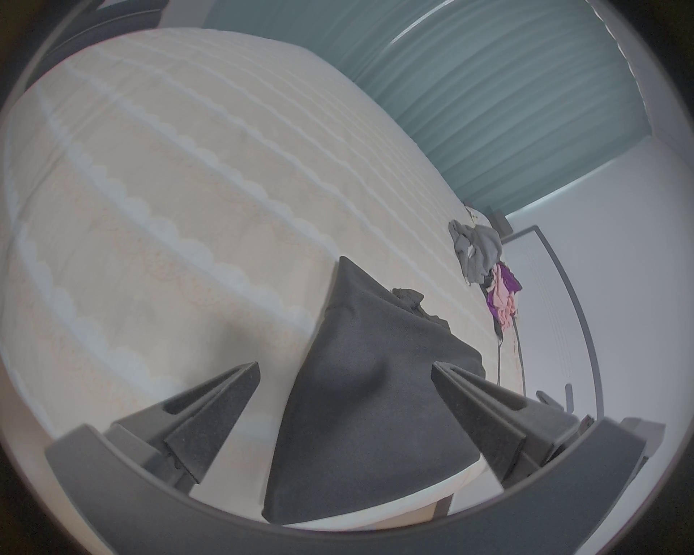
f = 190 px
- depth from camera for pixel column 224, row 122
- about 14.3 centimeters
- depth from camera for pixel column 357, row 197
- about 24.3 centimeters
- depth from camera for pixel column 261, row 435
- about 8.6 centimeters
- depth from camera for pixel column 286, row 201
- about 16.3 centimeters
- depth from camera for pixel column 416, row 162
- about 64.9 centimeters
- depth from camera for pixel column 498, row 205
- about 137.7 centimeters
